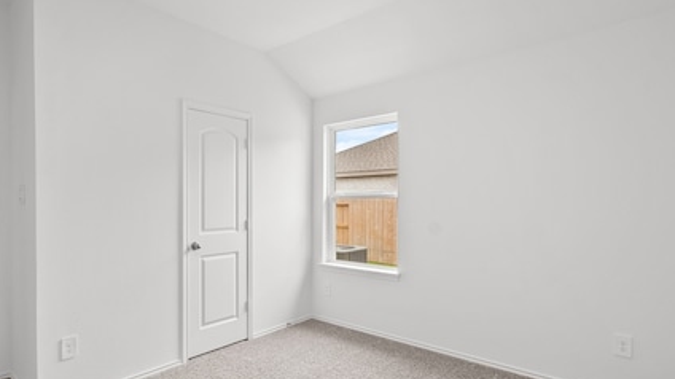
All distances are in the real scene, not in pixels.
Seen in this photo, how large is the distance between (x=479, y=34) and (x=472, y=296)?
6.19ft

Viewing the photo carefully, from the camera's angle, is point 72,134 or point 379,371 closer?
point 72,134

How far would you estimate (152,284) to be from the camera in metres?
2.78

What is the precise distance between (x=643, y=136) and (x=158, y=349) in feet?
11.1

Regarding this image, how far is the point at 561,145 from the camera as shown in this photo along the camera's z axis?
2.82m

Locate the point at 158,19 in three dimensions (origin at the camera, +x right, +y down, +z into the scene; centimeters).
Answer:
(-127, -119, 292)

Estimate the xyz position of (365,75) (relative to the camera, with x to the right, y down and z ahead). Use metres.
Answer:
(0.23, -0.98, 3.67)

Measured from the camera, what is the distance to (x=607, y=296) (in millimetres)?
2609

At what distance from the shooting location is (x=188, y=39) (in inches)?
122

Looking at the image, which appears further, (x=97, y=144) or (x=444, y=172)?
(x=444, y=172)

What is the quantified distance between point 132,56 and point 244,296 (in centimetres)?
203

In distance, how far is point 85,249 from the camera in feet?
8.05

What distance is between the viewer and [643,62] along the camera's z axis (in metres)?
2.56

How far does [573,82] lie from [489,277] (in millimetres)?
1419

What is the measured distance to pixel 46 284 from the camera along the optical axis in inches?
89.7

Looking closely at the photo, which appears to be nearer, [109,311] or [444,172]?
[109,311]

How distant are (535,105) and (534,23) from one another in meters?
0.52

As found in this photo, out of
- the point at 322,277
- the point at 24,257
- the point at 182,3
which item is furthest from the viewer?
the point at 322,277

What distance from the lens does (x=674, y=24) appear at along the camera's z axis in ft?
8.16

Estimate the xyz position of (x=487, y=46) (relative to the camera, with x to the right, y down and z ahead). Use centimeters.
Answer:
(105, -100, 307)

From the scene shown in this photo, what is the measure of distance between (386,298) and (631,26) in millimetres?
2525

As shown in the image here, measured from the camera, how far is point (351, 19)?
3187mm

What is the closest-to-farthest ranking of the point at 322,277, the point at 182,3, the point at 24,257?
the point at 24,257
the point at 182,3
the point at 322,277
